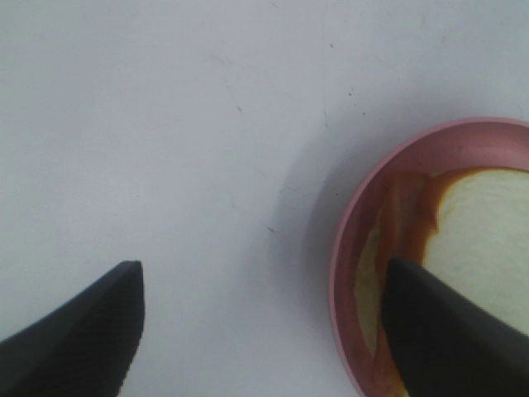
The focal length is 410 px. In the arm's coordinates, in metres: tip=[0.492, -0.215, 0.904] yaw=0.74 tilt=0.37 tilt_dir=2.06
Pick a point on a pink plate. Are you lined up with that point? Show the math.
Pink plate: at (483, 141)
Spot straight below the gripper: (236, 229)
Offset right in the picture: about 0.154 m
Offset up in the picture: about 0.059 m
Picture right, in the arm's axes = (cos(yaw), sin(yaw)) = (cos(0.74), sin(0.74)) = (0.738, 0.674)
Picture up, in the arm's axes = (-sin(yaw), cos(yaw)) = (-0.674, 0.738)
Move = offset right * picture right + offset up * picture up = 0.154 * (0.738, 0.674) + 0.059 * (-0.674, 0.738) = (0.074, 0.147) m
Target = tip + move = (0.492, -0.215) + (0.074, 0.147) = (0.566, -0.068) m
Distance to move = sqrt(0.074^2 + 0.147^2) = 0.165 m
Lined up (within 0.02 m)? 0.165 >= 0.02, so no
